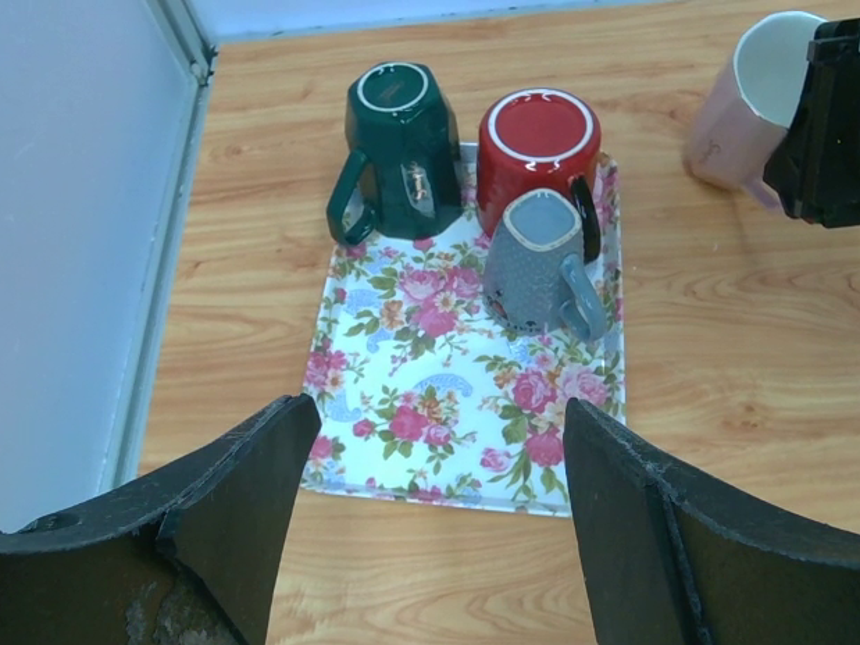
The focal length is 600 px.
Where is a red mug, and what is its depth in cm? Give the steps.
Location: (538, 149)
Opposite edges: (477, 173), (595, 174)
Size in pixels = √((595 − 477)² + (174 − 173)²) = 118 px
Physical size ≈ 8.0 cm
Distance from the camera = focal length × physical size / size in pixels = 600 × 8.0 / 118 = 40.7 cm
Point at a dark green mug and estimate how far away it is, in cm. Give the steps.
Location: (395, 198)
Opposite edges: (389, 63), (395, 237)
Size in pixels = √((395 − 389)² + (237 − 63)²) = 174 px
Physical size ≈ 12.4 cm
Distance from the camera = focal length × physical size / size in pixels = 600 × 12.4 / 174 = 42.8 cm
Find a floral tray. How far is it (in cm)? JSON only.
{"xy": [441, 389], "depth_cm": 41.4}
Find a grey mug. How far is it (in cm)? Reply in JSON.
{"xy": [542, 299], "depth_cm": 38.8}
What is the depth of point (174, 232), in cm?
52.8
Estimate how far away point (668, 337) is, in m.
0.422
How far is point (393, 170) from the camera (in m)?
0.413
